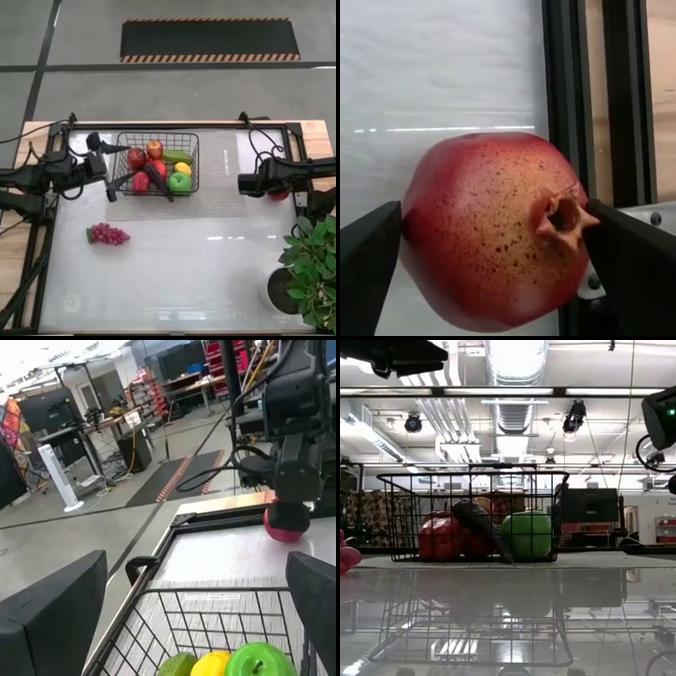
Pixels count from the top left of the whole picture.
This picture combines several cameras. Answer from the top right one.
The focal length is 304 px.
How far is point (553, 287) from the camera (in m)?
0.095
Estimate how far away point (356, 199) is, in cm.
15.5
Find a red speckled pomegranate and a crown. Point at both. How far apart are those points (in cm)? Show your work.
Red speckled pomegranate: at (491, 232), depth ~ 9.4 cm
Crown: at (561, 217), depth ~ 9.9 cm
Difference in the image plane ~ 2.4 cm
Depth difference = 9.9 - 9.4 = 0.5 cm
Straight-line distance = sqrt(difference in the image plane**2 + depth difference**2) = sqrt(2.4**2 + 0.5**2) = 2.5 cm
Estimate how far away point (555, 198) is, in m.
0.099
